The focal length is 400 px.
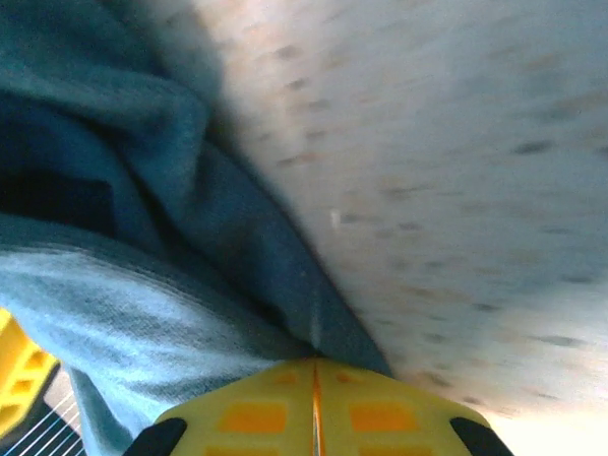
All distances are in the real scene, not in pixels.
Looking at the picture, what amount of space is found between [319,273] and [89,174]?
0.159ft

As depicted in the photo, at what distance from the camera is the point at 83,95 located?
0.219 feet

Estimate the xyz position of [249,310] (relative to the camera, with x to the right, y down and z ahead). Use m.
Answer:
(-0.011, 0.017, 0.084)

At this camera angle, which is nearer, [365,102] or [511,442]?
[365,102]

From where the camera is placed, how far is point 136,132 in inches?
2.83

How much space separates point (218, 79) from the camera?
0.064 m

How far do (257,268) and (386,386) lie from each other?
0.033m

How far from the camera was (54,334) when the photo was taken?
0.313 ft

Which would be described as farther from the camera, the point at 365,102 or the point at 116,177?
the point at 116,177

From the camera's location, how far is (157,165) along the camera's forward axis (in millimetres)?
73

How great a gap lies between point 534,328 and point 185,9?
7.2 centimetres

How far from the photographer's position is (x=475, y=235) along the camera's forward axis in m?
0.056

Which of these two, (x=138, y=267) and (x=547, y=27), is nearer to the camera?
(x=547, y=27)

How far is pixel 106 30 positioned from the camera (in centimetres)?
6.6

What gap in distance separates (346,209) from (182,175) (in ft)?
0.099

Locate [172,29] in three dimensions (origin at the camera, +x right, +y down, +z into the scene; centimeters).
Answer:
(-2.1, -3.1, 6.2)

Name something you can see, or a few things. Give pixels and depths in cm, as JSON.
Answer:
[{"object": "shirt", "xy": [137, 285], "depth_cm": 7.7}]

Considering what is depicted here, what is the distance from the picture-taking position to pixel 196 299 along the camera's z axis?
78mm
